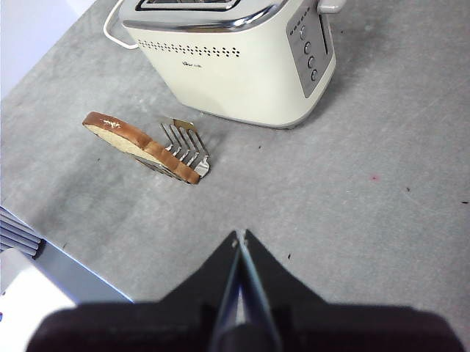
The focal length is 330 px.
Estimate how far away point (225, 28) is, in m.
0.335
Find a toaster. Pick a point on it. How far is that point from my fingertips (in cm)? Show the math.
Where the fingertips would meet: at (243, 254), depth ≈ 12.3 cm
Toaster: at (250, 61), depth ≈ 36.0 cm
Forward = object depth − fingertip depth = 36.0 − 12.3 = 23.7 cm
Right of the fingertips ≈ 1.0 cm
Down from the fingertips ≈ -15.3 cm
Straight-line distance = √(forward² + right² + down²) = √(23.7² + 1.0² + (-15.3)²) = 28.2 cm
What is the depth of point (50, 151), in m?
0.648
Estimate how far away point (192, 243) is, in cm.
42.3
